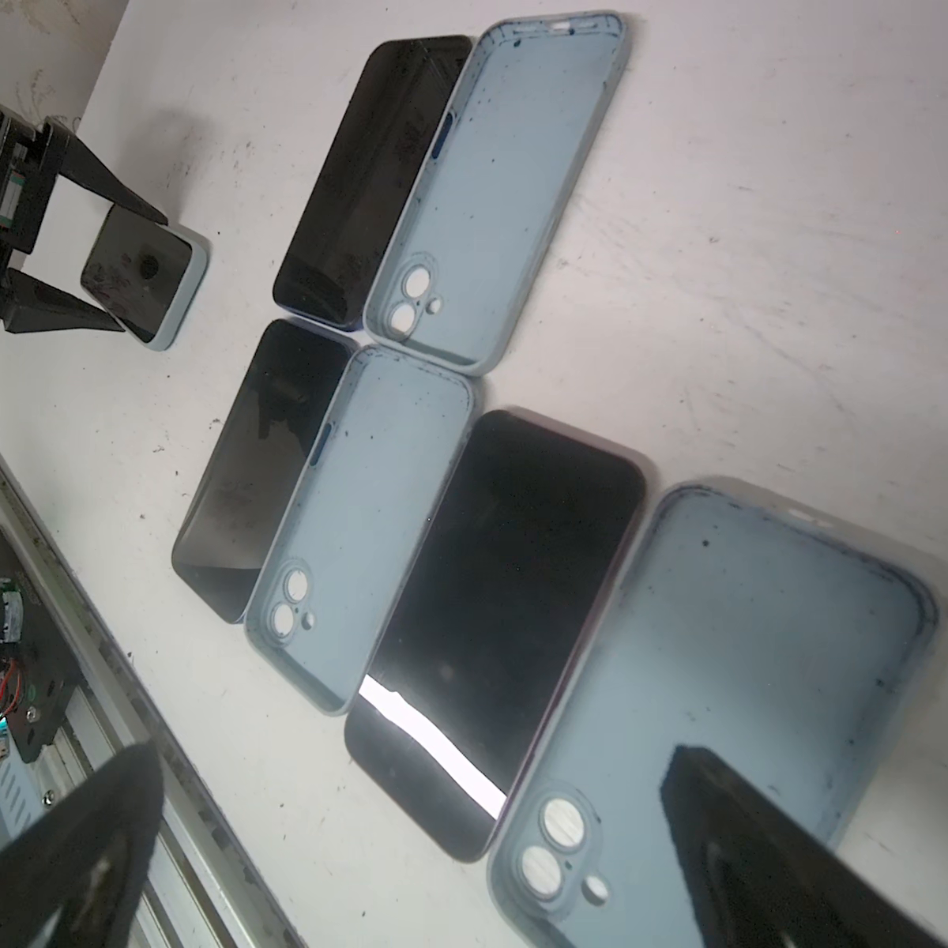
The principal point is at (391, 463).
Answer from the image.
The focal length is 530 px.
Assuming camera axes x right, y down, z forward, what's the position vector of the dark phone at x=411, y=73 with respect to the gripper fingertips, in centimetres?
(0.2, -24.3, 18.3)

